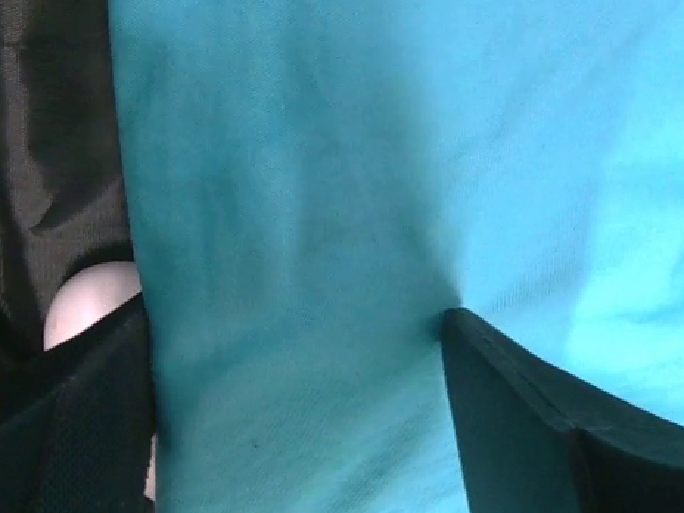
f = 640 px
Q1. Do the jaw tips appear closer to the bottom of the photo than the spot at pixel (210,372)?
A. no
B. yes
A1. A. no

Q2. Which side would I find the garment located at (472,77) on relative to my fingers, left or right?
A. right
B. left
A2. A. right

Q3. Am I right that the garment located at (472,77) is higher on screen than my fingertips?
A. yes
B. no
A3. A. yes

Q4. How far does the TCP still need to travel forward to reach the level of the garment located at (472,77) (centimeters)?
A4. 1.7 centimeters.

